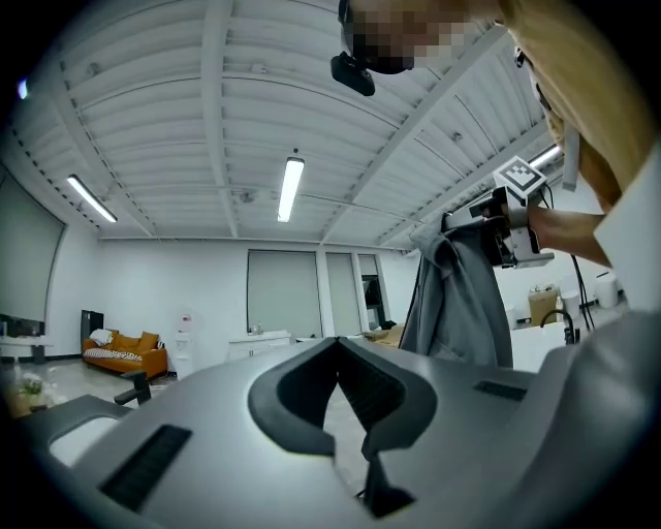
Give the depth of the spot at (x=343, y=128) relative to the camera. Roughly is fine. Approx. 1.4 metres.
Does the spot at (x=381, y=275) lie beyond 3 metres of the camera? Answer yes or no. Yes.
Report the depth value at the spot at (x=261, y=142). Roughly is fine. Approx. 1.4 metres.
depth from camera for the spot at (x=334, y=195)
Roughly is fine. Approx. 2.4 metres.
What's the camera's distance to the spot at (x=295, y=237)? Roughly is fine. Approx. 3.3 metres.
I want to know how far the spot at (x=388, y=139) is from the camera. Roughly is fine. Approx. 1.5 metres.
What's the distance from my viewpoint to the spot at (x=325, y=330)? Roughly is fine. Approx. 3.2 metres.
